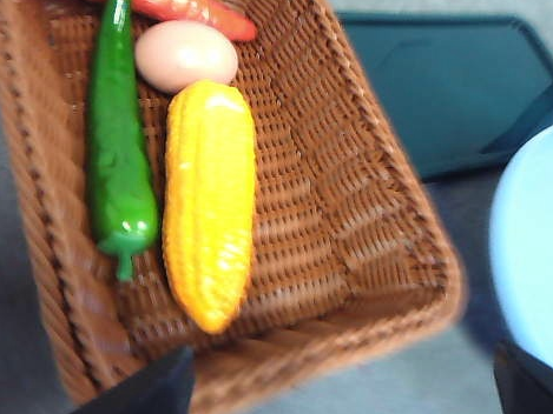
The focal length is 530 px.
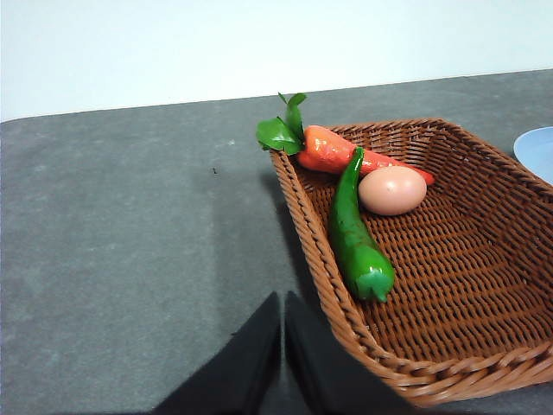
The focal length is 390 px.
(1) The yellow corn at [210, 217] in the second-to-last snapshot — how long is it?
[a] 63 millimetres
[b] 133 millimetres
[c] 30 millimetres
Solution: b
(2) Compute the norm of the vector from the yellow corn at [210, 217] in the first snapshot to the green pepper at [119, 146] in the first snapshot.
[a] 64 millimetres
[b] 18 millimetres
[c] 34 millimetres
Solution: a
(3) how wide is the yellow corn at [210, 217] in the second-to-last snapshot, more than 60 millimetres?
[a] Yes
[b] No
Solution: b
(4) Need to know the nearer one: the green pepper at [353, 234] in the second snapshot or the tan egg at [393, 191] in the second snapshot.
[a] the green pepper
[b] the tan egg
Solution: a
